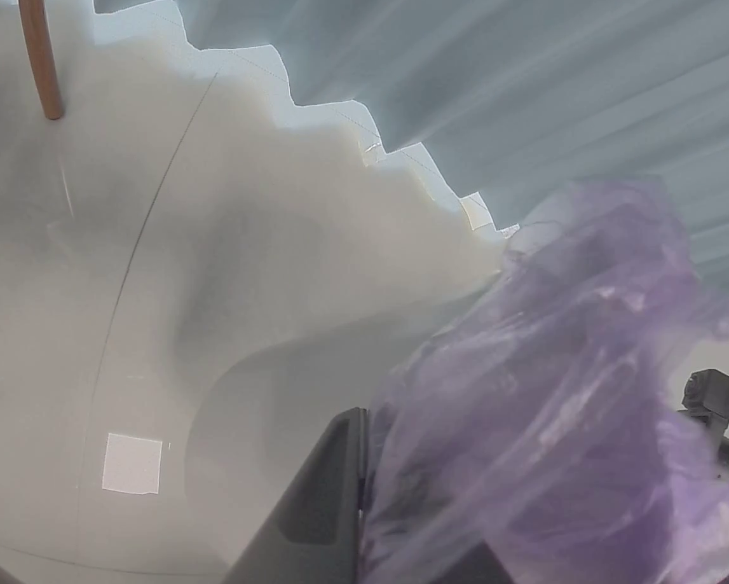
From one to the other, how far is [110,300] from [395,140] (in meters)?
0.544

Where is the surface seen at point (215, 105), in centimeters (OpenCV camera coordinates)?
(-24.0, -29.0, 44.4)

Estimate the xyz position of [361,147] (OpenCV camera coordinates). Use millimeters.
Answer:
(-6, -292, 627)

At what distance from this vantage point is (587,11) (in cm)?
29.0

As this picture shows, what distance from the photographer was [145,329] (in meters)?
0.360

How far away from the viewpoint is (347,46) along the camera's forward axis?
1.250 feet

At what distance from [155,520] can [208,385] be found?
187 mm

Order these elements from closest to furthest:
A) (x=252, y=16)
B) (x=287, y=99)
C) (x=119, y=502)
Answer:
1. (x=119, y=502)
2. (x=252, y=16)
3. (x=287, y=99)

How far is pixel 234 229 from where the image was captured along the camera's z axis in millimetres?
448

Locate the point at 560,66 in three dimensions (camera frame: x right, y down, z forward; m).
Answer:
(0.350, -0.383, 0.440)

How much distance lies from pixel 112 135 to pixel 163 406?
361mm

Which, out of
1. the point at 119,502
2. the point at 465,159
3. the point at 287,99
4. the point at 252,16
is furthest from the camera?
the point at 465,159

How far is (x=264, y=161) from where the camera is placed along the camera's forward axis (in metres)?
0.489

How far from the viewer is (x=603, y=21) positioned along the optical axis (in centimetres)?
28.3

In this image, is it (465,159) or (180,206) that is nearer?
(180,206)

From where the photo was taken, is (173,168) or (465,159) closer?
(173,168)

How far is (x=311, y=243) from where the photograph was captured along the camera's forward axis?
0.523 meters

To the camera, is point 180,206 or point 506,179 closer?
point 180,206

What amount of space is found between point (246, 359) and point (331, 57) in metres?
0.446

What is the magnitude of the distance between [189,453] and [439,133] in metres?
0.721

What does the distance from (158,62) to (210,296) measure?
1.246 ft

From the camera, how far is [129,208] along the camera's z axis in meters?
0.359

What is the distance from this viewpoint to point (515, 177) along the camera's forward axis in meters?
0.697
